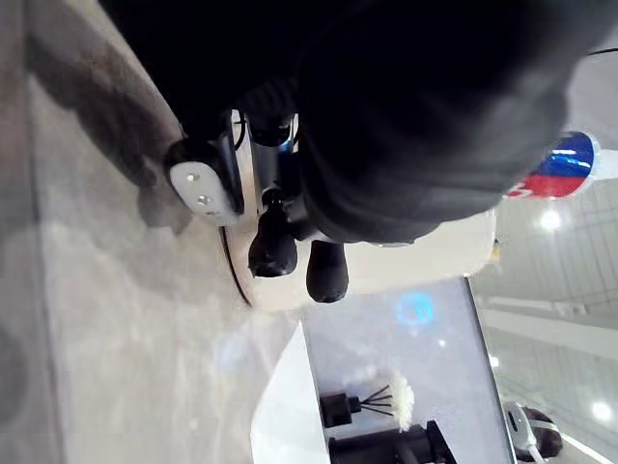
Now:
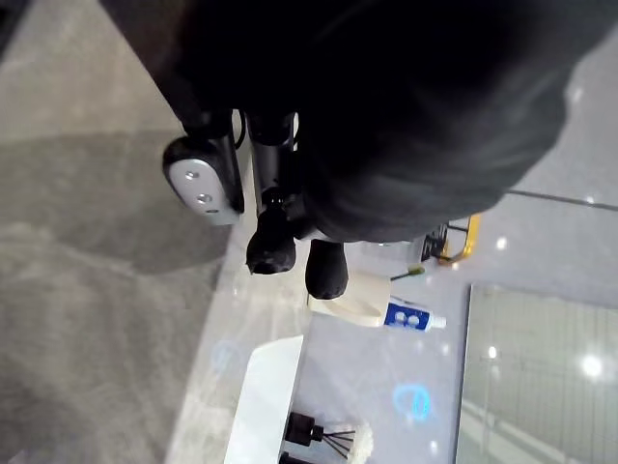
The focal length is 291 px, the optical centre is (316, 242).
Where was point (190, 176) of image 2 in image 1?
on the gripper
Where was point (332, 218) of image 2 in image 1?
on the gripper
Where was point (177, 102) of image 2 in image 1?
on the gripper
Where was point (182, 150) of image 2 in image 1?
on the gripper
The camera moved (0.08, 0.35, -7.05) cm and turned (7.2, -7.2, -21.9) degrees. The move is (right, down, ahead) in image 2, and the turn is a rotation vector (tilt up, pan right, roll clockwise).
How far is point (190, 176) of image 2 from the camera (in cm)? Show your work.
Same point in image 1: it moves with the camera, so can't triangulate
Estimated depth ~ 8.8 cm
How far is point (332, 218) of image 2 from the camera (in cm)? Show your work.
Same point in image 1: it moves with the camera, so can't triangulate
Estimated depth ~ 7.3 cm
